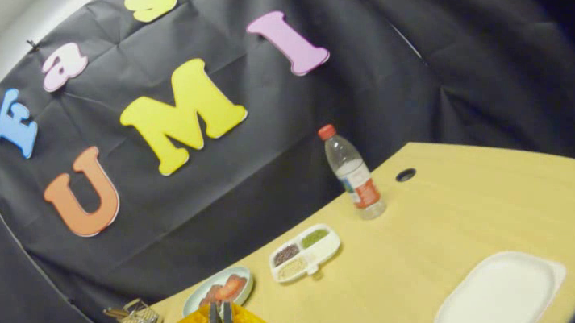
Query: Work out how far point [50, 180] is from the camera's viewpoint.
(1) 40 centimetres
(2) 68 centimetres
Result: 2
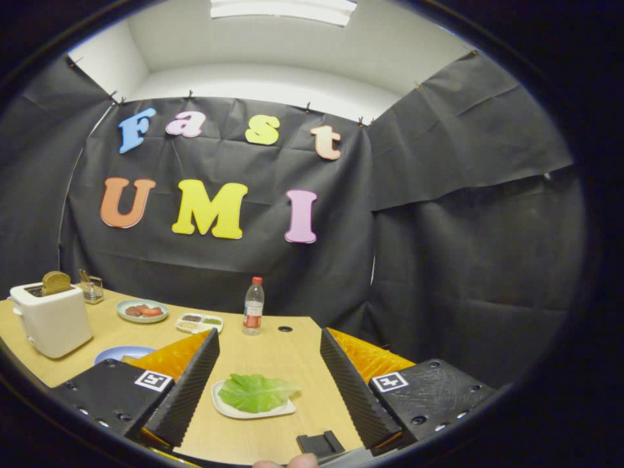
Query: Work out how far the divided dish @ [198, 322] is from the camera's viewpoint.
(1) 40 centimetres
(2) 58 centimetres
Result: 2
